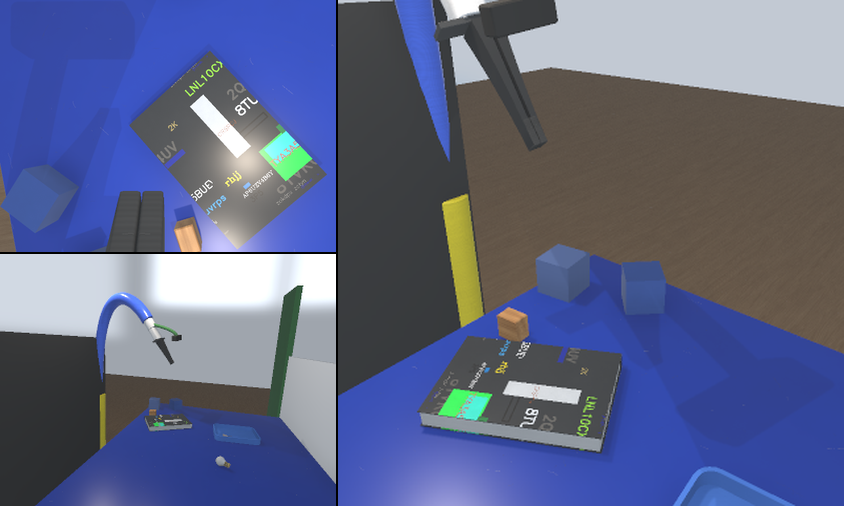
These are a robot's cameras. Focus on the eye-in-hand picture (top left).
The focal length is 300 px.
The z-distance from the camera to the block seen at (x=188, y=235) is 34.1 cm.
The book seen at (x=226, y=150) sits 35.1 cm from the camera.
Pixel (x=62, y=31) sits 40.5 cm from the camera.
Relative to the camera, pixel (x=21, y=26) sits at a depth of 41.4 cm.
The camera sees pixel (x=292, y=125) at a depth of 36.1 cm.
